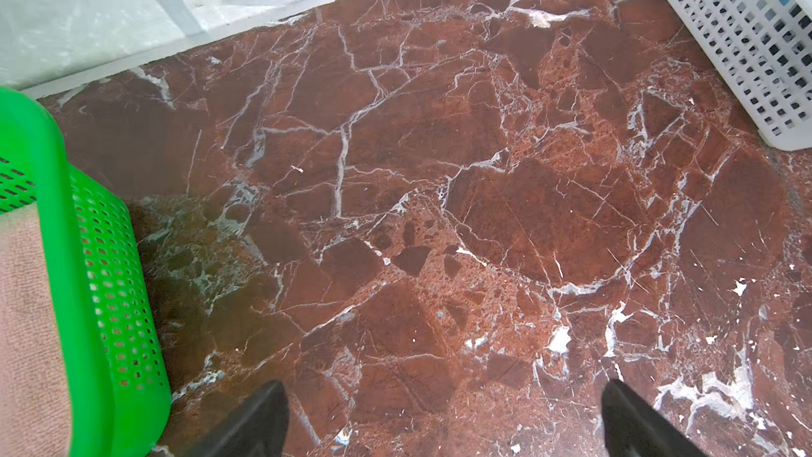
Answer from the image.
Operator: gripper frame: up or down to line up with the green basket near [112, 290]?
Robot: down
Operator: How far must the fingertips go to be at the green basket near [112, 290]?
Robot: 9.4 inches
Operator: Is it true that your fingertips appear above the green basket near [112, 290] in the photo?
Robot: no
